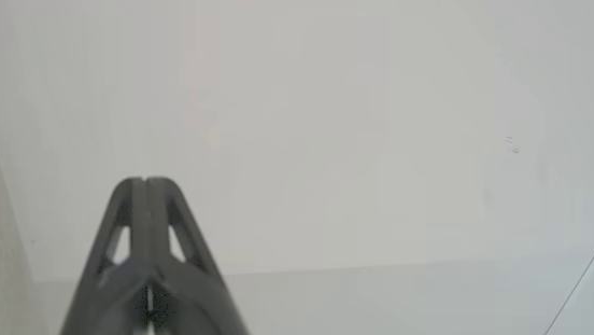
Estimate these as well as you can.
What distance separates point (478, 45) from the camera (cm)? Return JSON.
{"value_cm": 59.5}
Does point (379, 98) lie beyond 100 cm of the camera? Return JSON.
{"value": false}
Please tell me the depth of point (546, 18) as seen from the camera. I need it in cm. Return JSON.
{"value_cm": 59.2}
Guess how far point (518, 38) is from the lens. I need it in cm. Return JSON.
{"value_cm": 60.0}
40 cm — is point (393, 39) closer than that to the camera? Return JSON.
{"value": false}
